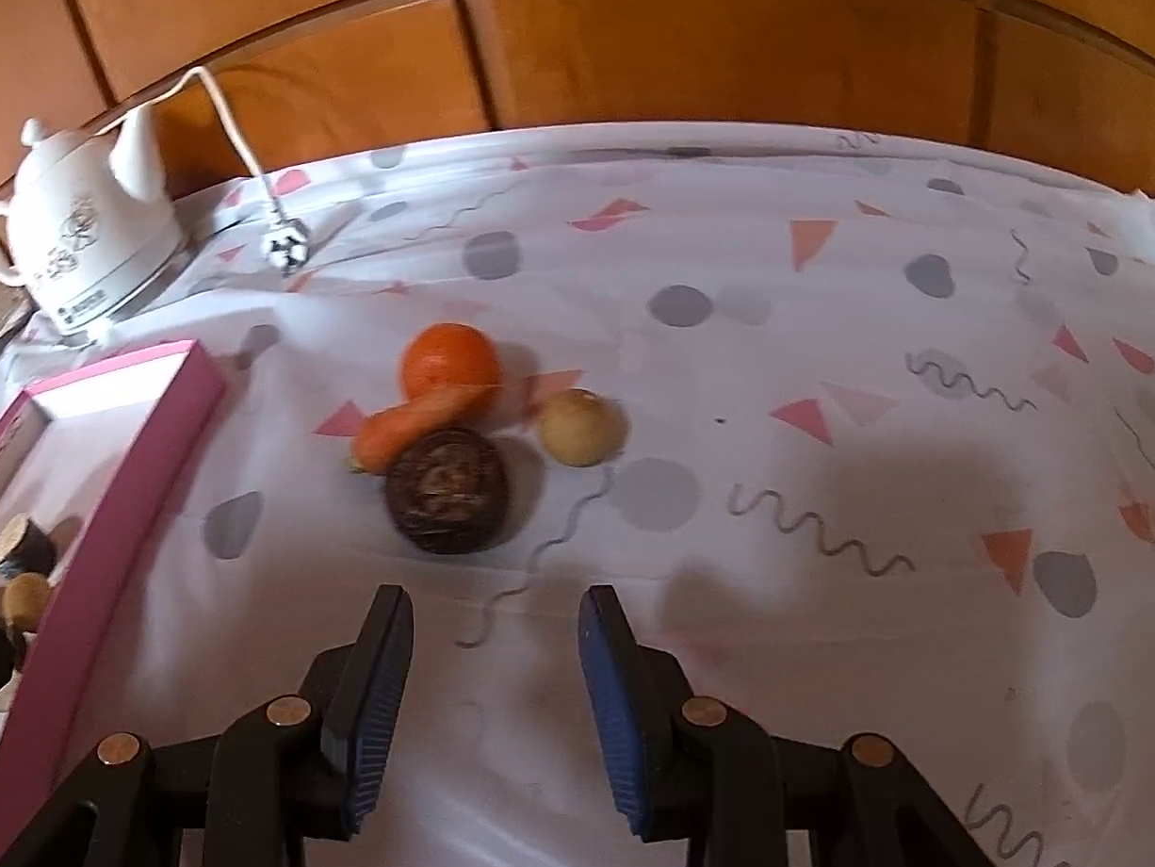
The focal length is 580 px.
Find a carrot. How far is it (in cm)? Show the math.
Pixel: (394, 428)
Edge pixels: (351, 461), (465, 384)
Apparent size = √((465 - 351)² + (461 - 384)²) = 138 px
True size ≈ 5.0 cm
Distance from the camera = focal length · true size / apparent size = 580 · 5.0 / 138 = 21.0 cm
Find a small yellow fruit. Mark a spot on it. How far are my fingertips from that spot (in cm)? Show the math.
Where the fingertips would meet: pixel (498, 606), depth ≈ 12.9 cm
Small yellow fruit: pixel (577, 423), depth ≈ 19.4 cm
Forward = object depth - fingertip depth = 19.4 - 12.9 = 6.5 cm
Right of the fingertips ≈ 2.7 cm
Down from the fingertips ≈ -4.4 cm
Total distance = √(forward² + right² + down²) = √(6.5² + 2.7² + (-4.4)²) = 8.3 cm
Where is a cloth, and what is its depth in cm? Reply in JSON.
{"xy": [933, 479], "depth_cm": 16.4}
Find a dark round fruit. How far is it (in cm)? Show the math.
Pixel: (447, 487)
Edge pixels: (432, 433), (462, 552)
Apparent size = √((462 - 432)² + (552 - 433)²) = 123 px
True size ≈ 4.1 cm
Distance from the camera = focal length · true size / apparent size = 580 · 4.1 / 123 = 19.3 cm
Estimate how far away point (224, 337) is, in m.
0.305
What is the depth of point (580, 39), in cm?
33.0
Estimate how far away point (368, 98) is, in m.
0.394
